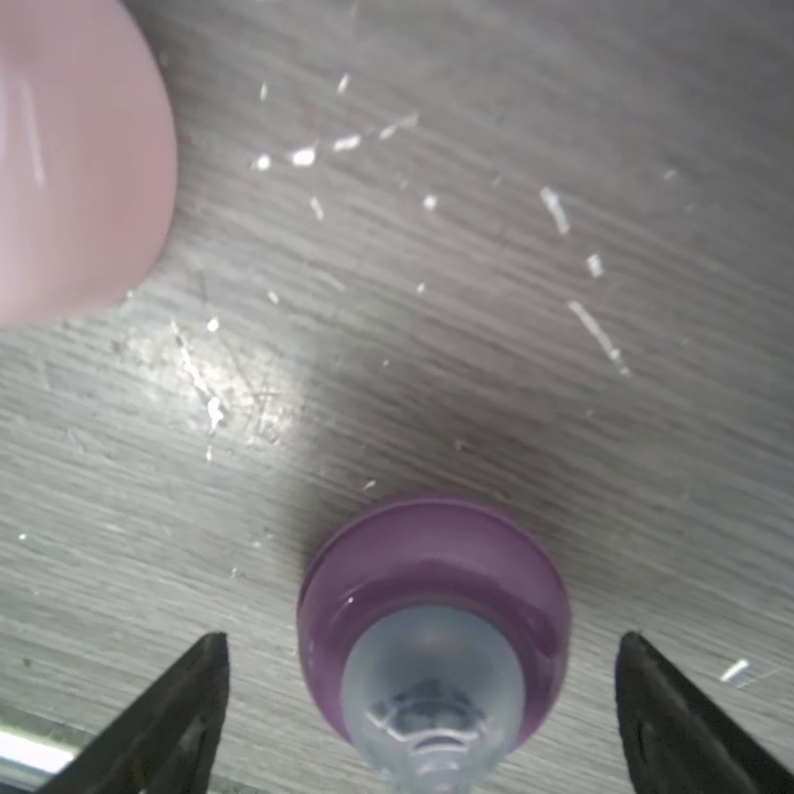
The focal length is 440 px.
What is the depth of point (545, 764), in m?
0.130
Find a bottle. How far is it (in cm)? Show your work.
Pixel: (432, 605)
Edges: (336, 534), (532, 734)
Apparent size = √((532 − 336)² + (734 − 534)²) = 280 px
Actual size ≈ 5.9 cm
Distance from the camera = focal length × actual size / apparent size = 440 × 5.9 / 280 = 9.3 cm
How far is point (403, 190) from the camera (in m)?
0.089
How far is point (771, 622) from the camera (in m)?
0.114
